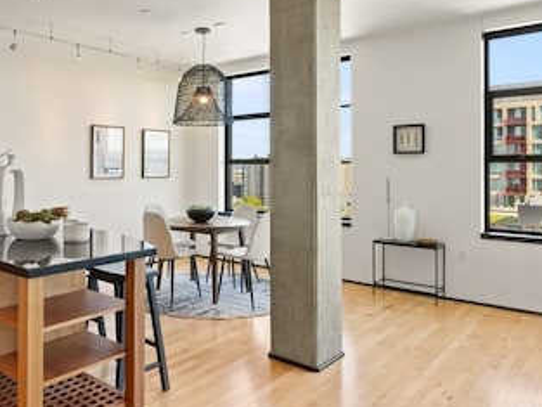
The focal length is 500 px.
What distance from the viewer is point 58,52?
208 inches

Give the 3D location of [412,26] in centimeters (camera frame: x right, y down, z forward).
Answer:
(142, -184, 548)

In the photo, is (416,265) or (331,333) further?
(416,265)

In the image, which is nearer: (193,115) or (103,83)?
(193,115)

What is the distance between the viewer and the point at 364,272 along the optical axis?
6.06m

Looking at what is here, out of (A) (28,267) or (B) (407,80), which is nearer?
(A) (28,267)

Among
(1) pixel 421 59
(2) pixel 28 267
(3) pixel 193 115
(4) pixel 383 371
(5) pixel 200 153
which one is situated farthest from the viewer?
(5) pixel 200 153

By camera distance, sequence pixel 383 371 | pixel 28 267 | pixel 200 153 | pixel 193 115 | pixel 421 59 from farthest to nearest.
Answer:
pixel 200 153 > pixel 421 59 > pixel 193 115 > pixel 383 371 > pixel 28 267

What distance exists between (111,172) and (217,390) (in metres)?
3.69

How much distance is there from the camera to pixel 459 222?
549cm

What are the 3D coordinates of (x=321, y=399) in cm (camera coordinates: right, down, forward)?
(26, 112, 306)

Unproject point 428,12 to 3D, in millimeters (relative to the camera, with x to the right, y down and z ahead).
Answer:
(1435, -1806, 5008)

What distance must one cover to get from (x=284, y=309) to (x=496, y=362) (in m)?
1.48

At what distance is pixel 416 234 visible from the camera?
5.74 metres

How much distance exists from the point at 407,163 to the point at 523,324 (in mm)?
1859

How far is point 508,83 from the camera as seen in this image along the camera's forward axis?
5299 millimetres

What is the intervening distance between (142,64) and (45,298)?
465 centimetres

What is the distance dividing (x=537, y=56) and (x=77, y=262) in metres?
4.78

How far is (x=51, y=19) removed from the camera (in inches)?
179

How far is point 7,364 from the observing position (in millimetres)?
2135

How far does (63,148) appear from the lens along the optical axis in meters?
5.39

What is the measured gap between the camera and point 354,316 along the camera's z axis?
15.6 ft

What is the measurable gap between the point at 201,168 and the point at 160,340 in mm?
4595
